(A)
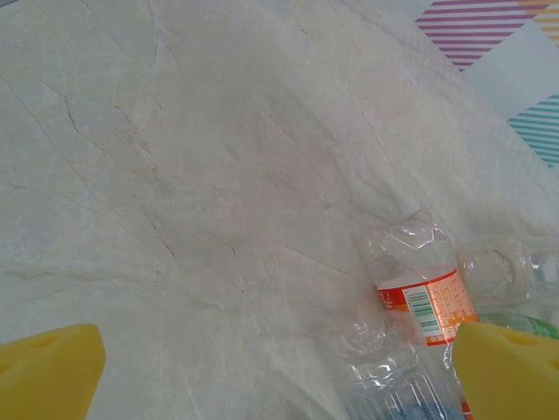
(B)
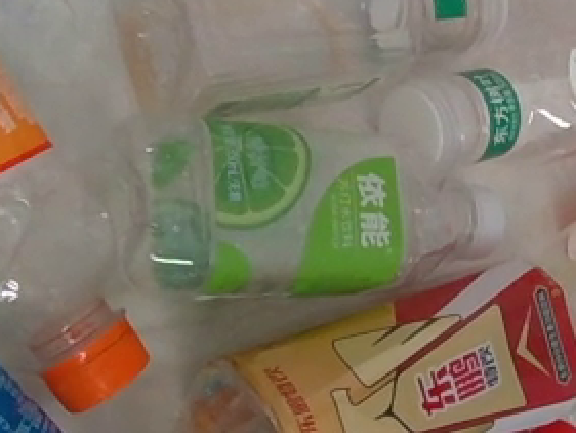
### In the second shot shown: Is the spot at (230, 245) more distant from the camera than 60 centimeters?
No

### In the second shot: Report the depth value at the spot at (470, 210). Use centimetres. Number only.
31.7

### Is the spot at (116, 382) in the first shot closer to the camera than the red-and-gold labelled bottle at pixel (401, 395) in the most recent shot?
Yes

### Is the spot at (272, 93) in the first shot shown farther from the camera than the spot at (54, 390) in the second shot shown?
Yes

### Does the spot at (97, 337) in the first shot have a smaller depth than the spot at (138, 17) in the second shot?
Yes

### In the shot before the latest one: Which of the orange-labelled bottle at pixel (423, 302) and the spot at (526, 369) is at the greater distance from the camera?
orange-labelled bottle at pixel (423, 302)

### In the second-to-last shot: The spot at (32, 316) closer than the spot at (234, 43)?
Yes

